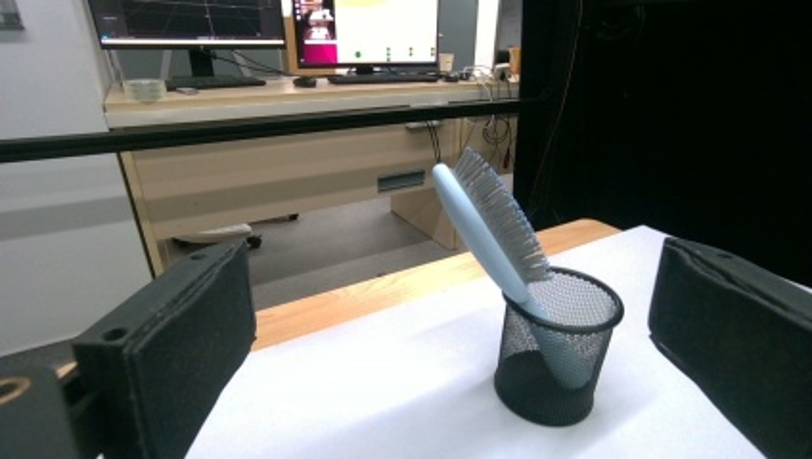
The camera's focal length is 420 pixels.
> If the image is read out row by row starting from the top, is the cup reached before the monitor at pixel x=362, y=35?
no
> With a dark bar growing down from the image's top, would the monitor stay uncovered longer than the cup?
no
> When the cup is pulled away from the monitor, which side of the cup goes first, right or left?
right
> Would the camera flash's light be stronger by the time it reached the monitor than at the cup?
no
> If you cut the photo vertically between the monitor and the cup, would the cup be on the right-hand piece?
yes
